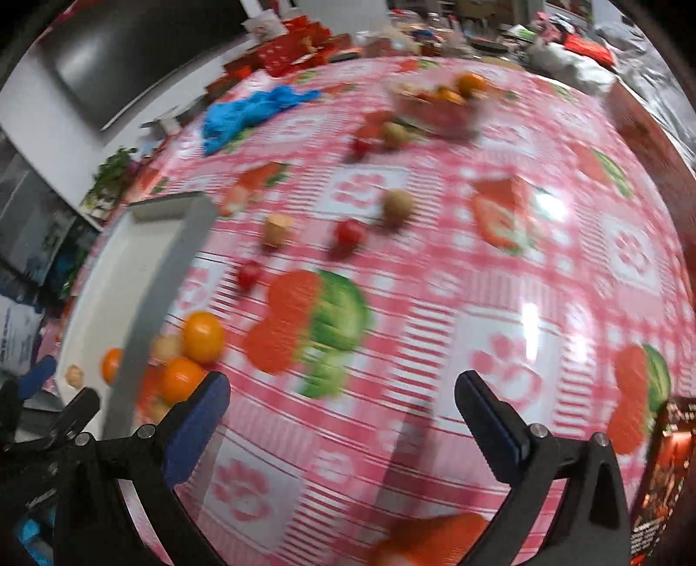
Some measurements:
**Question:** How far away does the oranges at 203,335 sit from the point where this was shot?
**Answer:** 156 mm

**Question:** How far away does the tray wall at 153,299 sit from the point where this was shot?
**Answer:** 190 mm

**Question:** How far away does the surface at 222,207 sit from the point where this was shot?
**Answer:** 259 mm

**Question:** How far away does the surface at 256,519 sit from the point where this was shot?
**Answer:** 119 mm

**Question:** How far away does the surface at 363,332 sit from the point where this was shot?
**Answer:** 158 mm

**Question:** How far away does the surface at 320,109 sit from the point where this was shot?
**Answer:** 312 mm

